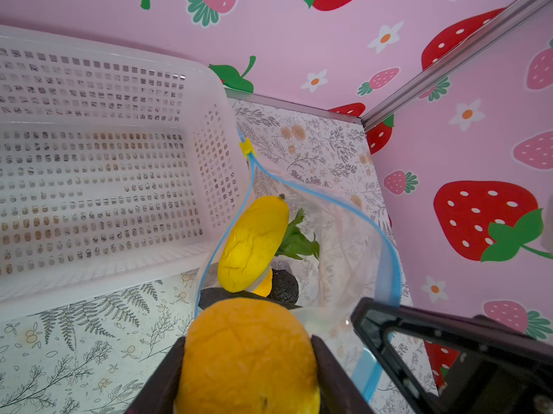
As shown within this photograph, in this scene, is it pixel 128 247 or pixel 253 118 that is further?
pixel 253 118

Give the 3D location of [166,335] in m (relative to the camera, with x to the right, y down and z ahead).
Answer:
(-0.155, 0.170, 0.304)

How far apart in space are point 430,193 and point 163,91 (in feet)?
2.166

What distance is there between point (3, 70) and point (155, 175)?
187 mm

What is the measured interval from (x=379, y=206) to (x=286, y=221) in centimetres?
50.5

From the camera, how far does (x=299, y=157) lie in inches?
21.54

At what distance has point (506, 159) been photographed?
54.3cm

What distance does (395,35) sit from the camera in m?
0.515

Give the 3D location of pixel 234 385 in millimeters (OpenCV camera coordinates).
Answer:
(-13, 50, 66)

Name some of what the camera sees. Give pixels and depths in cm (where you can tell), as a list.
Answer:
- white basket (215,93): 34.2 cm
- bag (341,222)
- orange (244,323): 7.9 cm
- yellow slider (245,147)

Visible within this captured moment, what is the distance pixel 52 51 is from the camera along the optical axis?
0.237 meters

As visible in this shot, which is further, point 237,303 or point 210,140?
point 210,140

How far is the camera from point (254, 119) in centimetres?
50.4

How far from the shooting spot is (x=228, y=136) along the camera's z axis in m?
0.332

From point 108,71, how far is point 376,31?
484 millimetres

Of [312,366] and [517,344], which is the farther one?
[517,344]

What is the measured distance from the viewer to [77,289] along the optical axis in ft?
0.619

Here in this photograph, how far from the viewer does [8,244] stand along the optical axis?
23.8 cm
